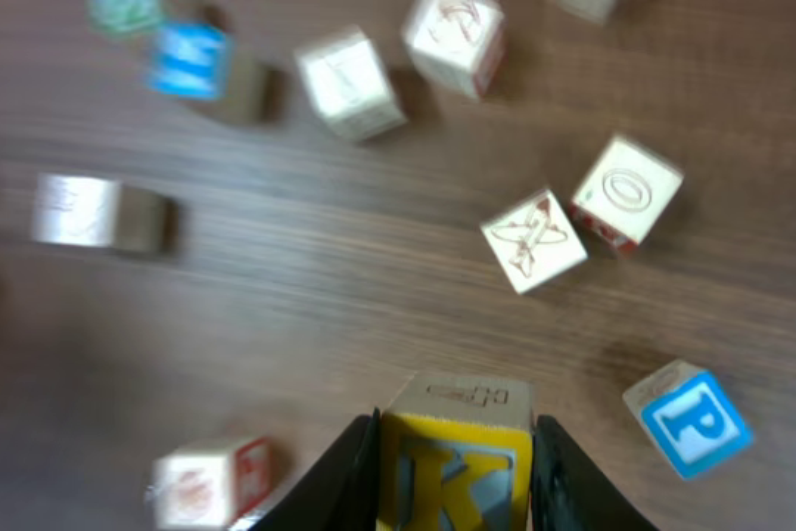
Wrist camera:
[request] To set a block down between the pale wooden cube at pixel column 354, row 102 and the white cube at pixel column 531, row 236 in the image, which side of the pale wooden cube at pixel column 354, row 102 should it go on, right or left?
[reply] right
[request] Compared with the white cube at pixel column 531, row 236, does the pale wooden cube at pixel column 354, row 102 have more room between it and the photo's bottom edge?
[reply] yes
[request] If the photo is flipped horizontally, on which side of the white cube at pixel column 531, row 236 would the pale wooden cube at pixel column 354, row 102 appear: left or right?
[reply] right
[request] In a y-up frame laid over the photo, is the y component of the offset vector from the yellow cube at pixel column 456, row 450 toward the white cube at pixel column 531, row 236 positive or negative?
[reply] positive
[request] Counting pixel rows from the top of the image, which of the yellow cube at pixel column 456, row 450 or the pale wooden cube at pixel column 354, row 102 has the lower row index?
[reply] the pale wooden cube
